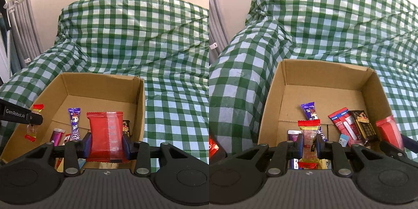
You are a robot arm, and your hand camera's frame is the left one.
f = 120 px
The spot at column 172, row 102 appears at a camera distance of 16.1 inches.
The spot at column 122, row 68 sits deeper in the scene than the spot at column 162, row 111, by 6.9 inches.
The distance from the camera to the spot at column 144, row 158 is 2.6 inches.
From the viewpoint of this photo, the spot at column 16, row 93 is 11.8 inches away.
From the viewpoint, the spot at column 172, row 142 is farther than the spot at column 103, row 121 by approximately 6.3 inches.
